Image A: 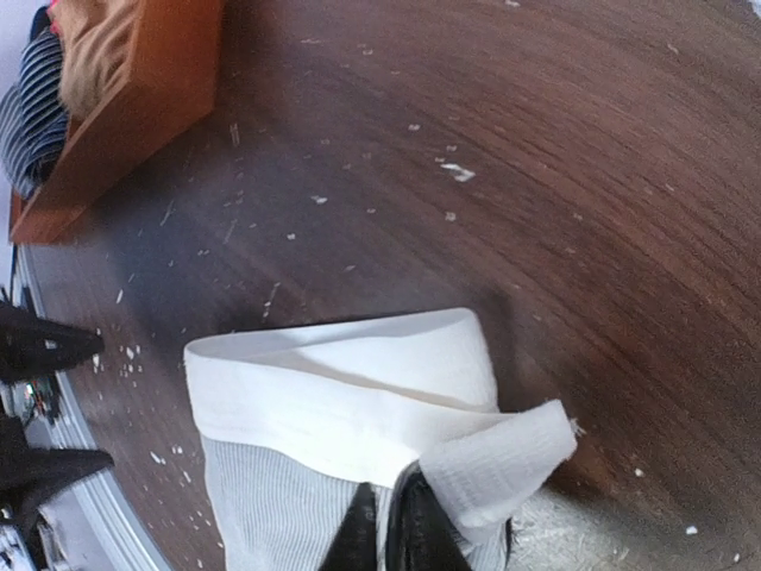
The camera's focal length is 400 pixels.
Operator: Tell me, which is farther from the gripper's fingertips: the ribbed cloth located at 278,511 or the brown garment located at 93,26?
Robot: The brown garment.
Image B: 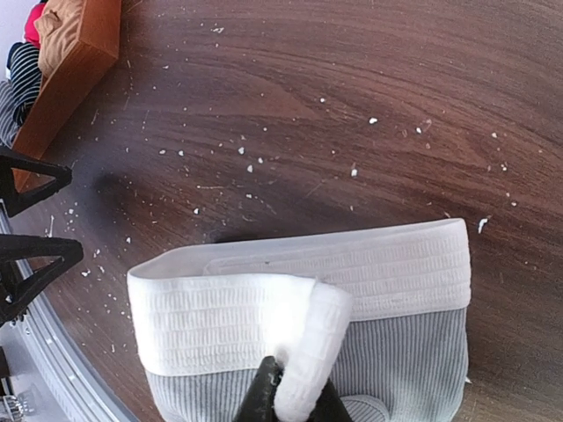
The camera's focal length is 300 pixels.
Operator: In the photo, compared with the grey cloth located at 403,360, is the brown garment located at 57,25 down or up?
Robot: Up.
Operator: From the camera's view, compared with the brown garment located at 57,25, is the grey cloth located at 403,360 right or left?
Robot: Right.
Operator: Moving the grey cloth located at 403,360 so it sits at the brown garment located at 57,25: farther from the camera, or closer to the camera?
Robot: Farther.
